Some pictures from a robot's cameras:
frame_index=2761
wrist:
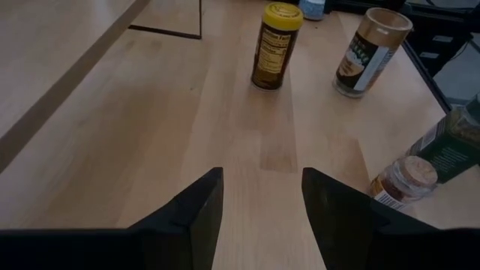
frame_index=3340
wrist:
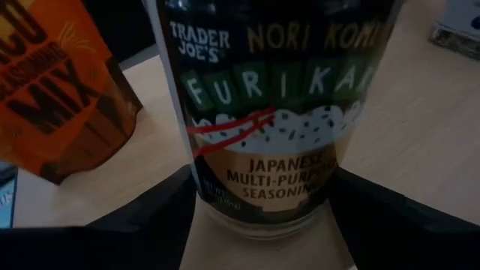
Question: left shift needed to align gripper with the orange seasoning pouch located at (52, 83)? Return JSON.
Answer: {"value": true}

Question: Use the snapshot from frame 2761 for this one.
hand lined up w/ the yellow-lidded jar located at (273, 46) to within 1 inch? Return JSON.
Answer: {"value": false}

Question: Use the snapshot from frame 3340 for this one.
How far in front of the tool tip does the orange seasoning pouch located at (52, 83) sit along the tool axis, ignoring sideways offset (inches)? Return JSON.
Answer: {"value_in": 0.8}

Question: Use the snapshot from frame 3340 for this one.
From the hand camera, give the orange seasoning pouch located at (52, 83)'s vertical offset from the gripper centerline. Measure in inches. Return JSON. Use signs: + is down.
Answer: {"down_in": -1.6}

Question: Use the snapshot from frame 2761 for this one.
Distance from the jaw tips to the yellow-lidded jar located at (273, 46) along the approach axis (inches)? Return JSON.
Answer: {"value_in": 9.0}

